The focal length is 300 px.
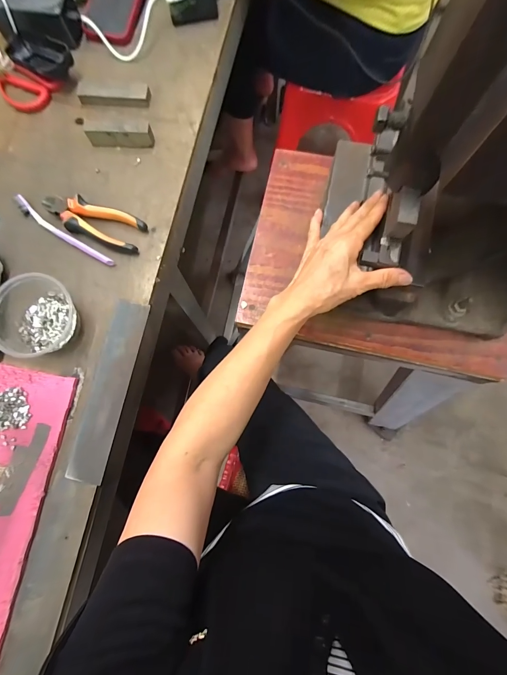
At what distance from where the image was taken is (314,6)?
26.14 inches

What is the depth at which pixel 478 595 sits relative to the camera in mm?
880

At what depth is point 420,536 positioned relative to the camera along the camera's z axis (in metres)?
0.93

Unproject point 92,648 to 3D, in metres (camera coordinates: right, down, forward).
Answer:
(-0.102, 0.196, 0.164)

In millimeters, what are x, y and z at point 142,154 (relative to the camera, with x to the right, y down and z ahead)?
(-172, -276, 483)

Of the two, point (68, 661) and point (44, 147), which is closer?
point (68, 661)

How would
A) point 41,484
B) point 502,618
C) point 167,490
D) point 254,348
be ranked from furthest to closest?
1. point 502,618
2. point 41,484
3. point 254,348
4. point 167,490

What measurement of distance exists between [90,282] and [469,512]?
128.1 cm

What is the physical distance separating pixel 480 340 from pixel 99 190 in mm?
599

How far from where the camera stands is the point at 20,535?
0.34m

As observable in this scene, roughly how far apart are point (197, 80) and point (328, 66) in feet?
1.34

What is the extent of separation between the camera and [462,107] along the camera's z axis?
22.7 centimetres

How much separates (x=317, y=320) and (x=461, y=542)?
40.80 inches

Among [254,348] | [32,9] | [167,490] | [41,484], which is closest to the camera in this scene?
[167,490]

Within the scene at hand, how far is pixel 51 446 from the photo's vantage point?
36.9cm

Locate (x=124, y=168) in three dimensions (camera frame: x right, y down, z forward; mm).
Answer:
(-197, -253, 477)

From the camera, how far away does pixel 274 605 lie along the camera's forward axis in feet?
0.68

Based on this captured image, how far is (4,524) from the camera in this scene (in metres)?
0.34

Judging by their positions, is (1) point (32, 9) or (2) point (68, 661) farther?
(1) point (32, 9)

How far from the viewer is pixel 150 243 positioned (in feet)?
1.47

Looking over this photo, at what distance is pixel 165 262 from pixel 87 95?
285 millimetres

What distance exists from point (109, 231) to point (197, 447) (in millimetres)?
338

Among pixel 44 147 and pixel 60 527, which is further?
pixel 44 147
